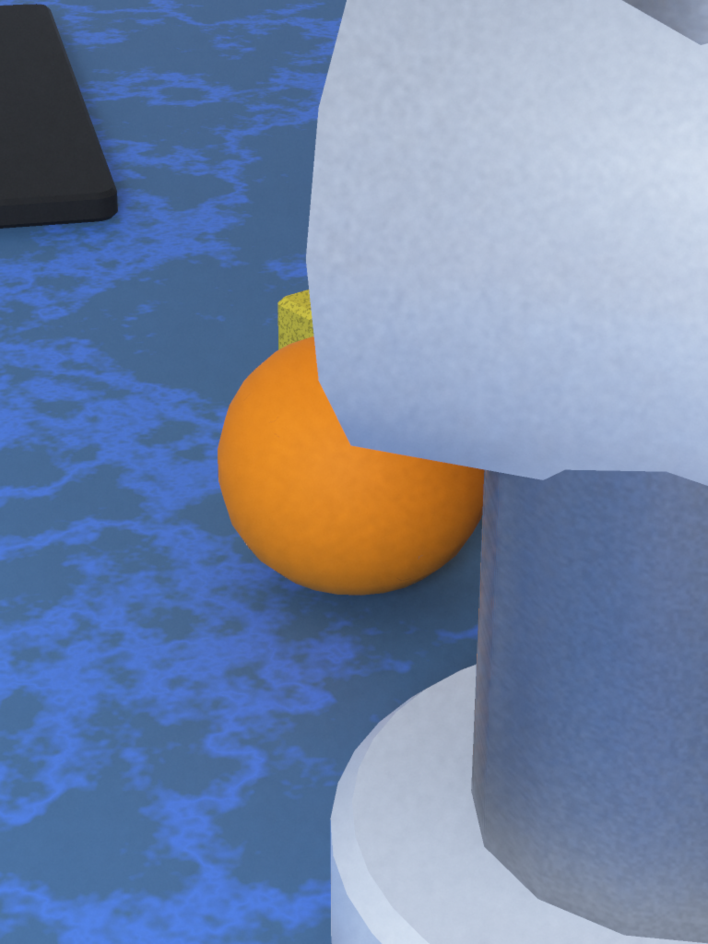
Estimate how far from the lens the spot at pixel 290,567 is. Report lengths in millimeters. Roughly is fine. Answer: about 459 millimeters
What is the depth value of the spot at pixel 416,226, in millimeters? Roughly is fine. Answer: about 260 millimeters
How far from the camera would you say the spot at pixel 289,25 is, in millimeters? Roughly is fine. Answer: about 1036 millimeters
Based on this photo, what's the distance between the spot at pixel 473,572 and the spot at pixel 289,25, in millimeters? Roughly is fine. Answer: about 617 millimeters
